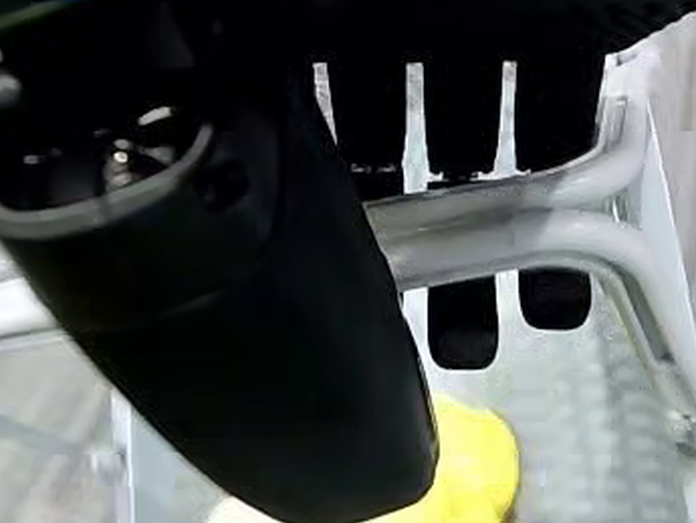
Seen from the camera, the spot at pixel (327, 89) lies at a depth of 0.099 metres.
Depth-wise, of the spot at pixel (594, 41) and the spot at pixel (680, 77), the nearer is the spot at pixel (594, 41).
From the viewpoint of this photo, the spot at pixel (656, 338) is 0.118 metres away.
